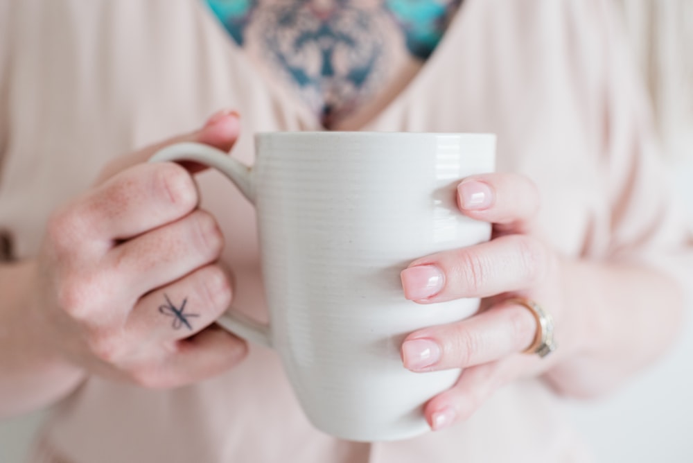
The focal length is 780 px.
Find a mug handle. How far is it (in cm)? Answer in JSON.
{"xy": [249, 192], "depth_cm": 28.5}
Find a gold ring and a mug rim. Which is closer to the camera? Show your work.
Gold ring: at (542, 328), depth ≈ 29.6 cm
Mug rim: at (369, 132), depth ≈ 24.9 cm
Depths: 24.9 < 29.6
Closer: mug rim
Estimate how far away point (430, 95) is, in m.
0.391
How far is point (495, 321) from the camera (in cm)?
28.4
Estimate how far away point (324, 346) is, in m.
0.274
